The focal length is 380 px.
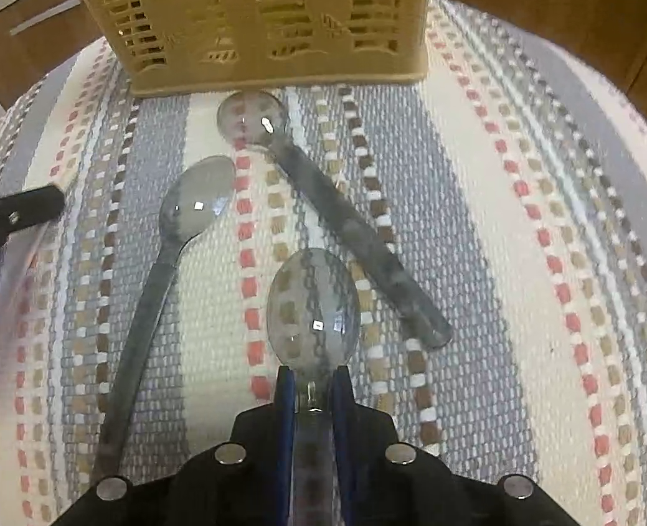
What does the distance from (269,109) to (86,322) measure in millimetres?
139

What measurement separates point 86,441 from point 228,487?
0.328 ft

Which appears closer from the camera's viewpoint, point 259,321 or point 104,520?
point 104,520

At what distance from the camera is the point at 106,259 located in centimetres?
16.0

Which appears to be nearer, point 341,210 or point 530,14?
point 341,210

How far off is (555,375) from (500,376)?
2.4cm

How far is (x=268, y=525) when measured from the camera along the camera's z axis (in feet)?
0.204

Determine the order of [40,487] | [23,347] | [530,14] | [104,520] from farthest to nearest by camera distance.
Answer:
[530,14] → [23,347] → [40,487] → [104,520]

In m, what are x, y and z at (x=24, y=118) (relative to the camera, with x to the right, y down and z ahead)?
(-0.246, -0.126, 0.231)

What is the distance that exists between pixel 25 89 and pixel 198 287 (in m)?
0.609

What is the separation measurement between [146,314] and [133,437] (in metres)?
0.051

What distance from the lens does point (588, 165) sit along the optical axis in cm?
16.2

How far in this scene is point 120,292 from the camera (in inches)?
5.97

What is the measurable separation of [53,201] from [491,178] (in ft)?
0.714

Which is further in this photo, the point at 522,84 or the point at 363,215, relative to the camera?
the point at 522,84

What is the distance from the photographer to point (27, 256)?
0.167m

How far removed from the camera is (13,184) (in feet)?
0.642

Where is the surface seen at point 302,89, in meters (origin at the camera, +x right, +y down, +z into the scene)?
(-0.011, -0.096, 0.196)

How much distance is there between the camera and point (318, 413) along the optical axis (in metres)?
0.125

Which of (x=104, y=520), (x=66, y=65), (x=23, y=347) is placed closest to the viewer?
(x=104, y=520)

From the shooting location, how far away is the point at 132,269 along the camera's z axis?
0.156 meters

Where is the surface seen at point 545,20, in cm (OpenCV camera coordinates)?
(25.0, -27.8, 31.4)

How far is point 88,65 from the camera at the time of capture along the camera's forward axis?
0.248m
